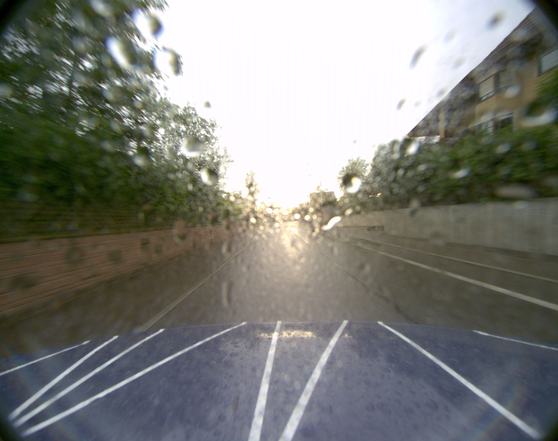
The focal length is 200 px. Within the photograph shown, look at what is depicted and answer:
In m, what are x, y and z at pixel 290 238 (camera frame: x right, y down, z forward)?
(0.87, 1.34, 17.21)

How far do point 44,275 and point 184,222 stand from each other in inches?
265

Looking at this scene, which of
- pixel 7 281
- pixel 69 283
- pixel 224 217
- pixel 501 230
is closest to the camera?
pixel 7 281

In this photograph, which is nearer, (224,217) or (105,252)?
(105,252)

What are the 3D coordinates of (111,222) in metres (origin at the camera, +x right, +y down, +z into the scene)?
(-5.09, -0.01, 5.91)

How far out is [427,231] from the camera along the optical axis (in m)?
10.1

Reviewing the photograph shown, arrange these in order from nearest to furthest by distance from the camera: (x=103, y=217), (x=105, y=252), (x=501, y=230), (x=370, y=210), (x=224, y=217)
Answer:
(x=105, y=252), (x=103, y=217), (x=501, y=230), (x=224, y=217), (x=370, y=210)

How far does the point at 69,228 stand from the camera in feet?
15.8

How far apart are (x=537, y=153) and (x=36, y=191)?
46.0ft

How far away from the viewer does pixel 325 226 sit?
1150 inches

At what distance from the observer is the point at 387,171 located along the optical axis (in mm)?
11706

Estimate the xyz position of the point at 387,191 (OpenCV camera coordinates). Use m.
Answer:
(7.43, -2.14, 13.52)

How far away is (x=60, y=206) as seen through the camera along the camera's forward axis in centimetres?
453

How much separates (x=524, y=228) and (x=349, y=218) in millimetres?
20354

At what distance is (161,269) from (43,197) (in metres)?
3.62

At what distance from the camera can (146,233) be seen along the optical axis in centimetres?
675

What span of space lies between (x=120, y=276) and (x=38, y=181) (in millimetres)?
2844

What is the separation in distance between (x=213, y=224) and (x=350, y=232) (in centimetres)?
1219

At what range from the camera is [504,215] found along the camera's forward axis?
6597 mm

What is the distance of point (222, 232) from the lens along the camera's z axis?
51.5ft

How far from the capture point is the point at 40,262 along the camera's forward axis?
3.73 m

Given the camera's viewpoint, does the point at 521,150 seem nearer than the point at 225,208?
Yes
